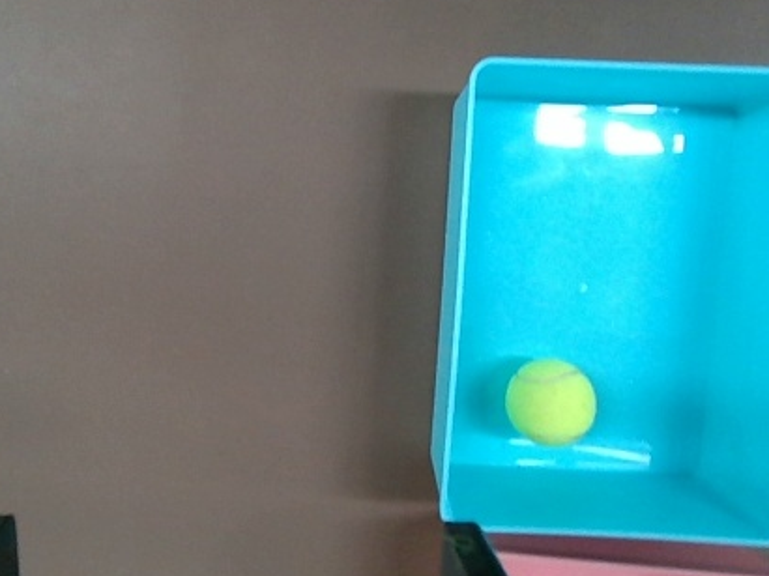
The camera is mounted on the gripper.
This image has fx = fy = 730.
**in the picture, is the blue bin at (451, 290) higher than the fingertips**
Yes.

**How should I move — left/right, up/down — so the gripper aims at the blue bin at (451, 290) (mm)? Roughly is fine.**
Right by 133 millimeters and up by 8 millimeters.

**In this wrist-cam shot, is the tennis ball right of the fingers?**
Yes.

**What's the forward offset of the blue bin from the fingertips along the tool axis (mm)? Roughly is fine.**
349 millimeters.

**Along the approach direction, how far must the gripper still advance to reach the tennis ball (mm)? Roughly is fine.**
360 millimeters.

